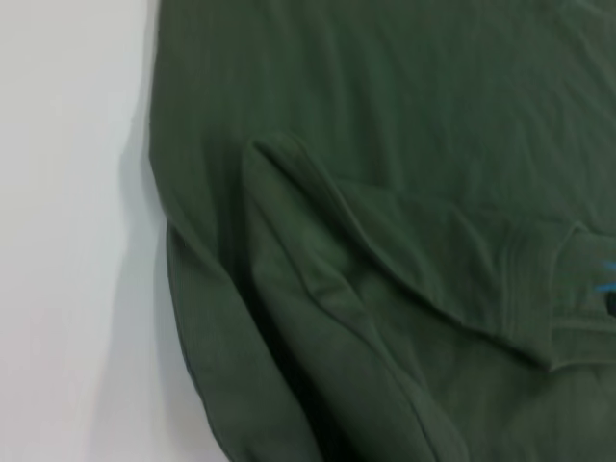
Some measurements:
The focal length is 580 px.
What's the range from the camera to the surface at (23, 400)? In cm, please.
19.0 centimeters
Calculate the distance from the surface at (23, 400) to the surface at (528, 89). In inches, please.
12.7 inches
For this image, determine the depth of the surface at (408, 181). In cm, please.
29.1 centimeters
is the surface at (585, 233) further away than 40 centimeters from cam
nope
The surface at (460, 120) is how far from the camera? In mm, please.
329 millimeters
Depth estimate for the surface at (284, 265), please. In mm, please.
238 millimeters
